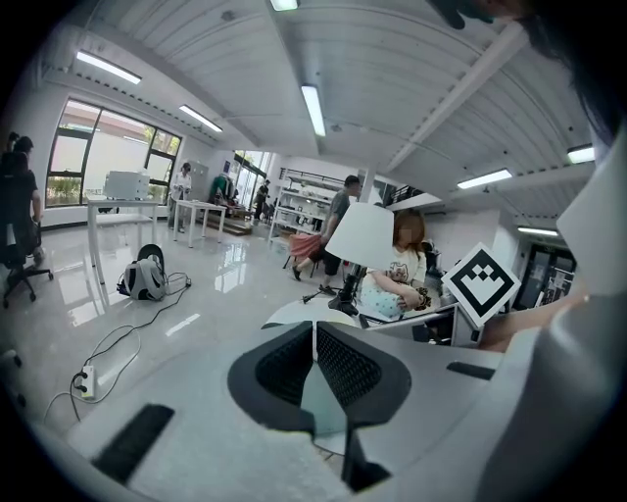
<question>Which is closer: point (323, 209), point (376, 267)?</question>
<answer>Point (376, 267)</answer>
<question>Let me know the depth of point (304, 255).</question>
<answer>7.7 feet</answer>
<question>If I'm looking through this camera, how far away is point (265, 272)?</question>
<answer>7.0 feet</answer>
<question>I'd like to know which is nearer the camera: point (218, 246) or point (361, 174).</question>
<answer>Point (218, 246)</answer>
